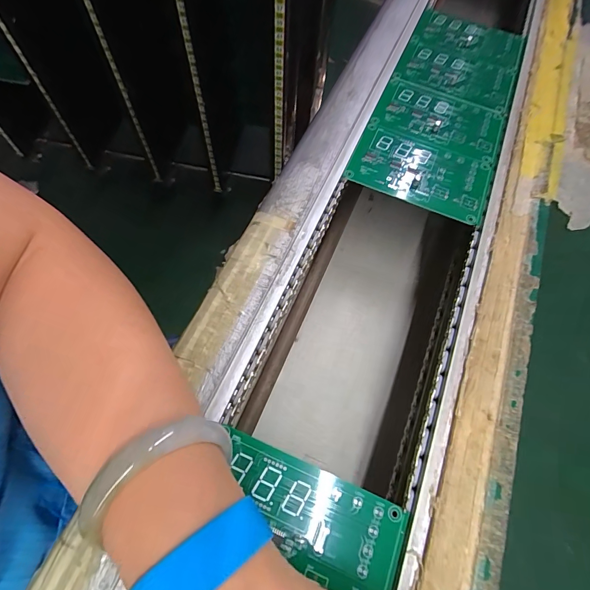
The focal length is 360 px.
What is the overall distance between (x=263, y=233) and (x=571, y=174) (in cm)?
28.4

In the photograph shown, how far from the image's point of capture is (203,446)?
16.2 cm

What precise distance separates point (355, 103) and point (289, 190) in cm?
12.7

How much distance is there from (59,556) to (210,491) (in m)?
0.102

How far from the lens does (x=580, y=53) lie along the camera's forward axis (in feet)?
1.291

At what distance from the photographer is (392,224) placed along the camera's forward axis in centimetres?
42.8

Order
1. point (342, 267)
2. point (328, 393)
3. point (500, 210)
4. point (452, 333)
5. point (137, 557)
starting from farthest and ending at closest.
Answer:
point (342, 267) → point (328, 393) → point (500, 210) → point (452, 333) → point (137, 557)

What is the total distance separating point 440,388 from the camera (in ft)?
0.798

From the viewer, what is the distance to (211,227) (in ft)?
3.768

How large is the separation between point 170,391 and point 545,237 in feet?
0.985

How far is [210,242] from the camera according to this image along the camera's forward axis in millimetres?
1178

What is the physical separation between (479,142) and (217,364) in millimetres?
315

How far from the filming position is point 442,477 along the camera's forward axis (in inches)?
8.30

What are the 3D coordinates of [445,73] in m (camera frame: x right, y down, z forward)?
(0.160, -0.236, 0.381)

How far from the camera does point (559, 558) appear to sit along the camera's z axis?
20.2cm

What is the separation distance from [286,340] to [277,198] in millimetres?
124

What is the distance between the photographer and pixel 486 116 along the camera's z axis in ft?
1.178

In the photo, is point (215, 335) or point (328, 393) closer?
point (215, 335)

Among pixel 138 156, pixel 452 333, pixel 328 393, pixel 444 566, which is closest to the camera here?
pixel 444 566

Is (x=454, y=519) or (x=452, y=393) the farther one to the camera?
(x=452, y=393)

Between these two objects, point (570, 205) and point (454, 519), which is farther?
point (570, 205)

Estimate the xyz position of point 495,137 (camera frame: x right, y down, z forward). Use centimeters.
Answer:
(19.4, -15.3, 34.7)

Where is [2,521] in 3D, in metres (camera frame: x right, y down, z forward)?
(-0.206, 0.160, 0.253)
